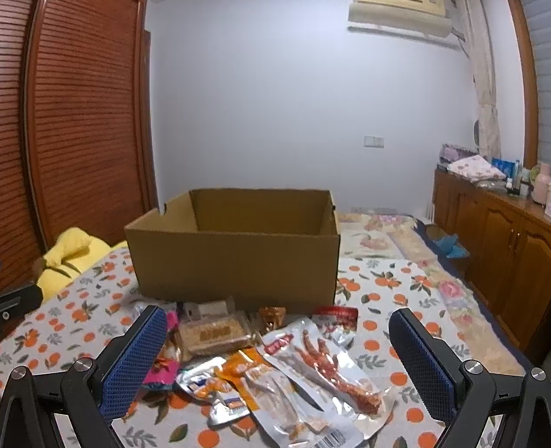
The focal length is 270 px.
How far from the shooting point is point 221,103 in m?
2.053

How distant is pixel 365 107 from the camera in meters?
1.934

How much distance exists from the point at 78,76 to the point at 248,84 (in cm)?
146.9

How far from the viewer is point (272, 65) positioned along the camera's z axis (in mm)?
1900

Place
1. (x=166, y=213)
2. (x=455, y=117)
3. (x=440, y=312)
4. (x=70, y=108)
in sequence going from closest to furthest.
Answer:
(x=440, y=312), (x=166, y=213), (x=70, y=108), (x=455, y=117)

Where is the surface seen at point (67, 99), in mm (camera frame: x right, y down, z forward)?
(-787, -479, 709)

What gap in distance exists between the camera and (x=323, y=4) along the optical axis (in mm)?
1652

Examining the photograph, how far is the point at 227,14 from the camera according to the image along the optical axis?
1761 mm

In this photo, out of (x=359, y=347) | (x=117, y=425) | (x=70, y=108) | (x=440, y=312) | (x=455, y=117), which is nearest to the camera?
(x=117, y=425)

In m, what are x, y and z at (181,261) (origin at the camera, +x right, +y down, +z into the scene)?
(-0.128, 0.050, 0.349)

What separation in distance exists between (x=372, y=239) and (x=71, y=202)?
133.6 cm

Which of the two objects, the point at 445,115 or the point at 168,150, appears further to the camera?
the point at 168,150

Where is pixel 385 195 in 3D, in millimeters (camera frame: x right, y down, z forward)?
(944, -247, 2167)

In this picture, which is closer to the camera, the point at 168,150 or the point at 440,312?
the point at 440,312

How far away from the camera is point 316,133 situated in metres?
2.061

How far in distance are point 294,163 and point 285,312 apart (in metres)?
1.940

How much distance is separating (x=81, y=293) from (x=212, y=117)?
2.005m

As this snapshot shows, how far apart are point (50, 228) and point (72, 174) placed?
0.750 ft

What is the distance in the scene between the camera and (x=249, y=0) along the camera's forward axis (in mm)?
1696

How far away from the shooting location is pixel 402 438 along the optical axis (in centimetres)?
16.7

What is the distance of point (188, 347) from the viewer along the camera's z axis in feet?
0.904

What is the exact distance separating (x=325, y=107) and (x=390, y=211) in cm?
105.1

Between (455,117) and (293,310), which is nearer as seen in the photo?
(293,310)
